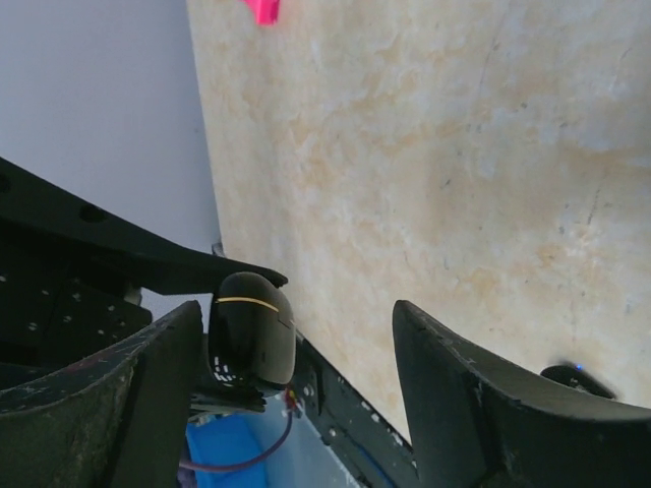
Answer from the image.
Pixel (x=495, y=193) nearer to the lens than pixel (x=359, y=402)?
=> yes
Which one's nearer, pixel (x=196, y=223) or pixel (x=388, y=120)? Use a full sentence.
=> Looking at pixel (x=196, y=223) and pixel (x=388, y=120), the camera sits closer to pixel (x=388, y=120).
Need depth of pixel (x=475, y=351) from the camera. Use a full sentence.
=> The estimated depth of pixel (x=475, y=351) from the camera is 9.9 cm.
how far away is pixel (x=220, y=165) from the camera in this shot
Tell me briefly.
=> Pixel (x=220, y=165) has a depth from the camera of 66.2 cm.
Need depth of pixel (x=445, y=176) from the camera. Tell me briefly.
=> The camera's distance to pixel (x=445, y=176) comes out to 26.3 cm.
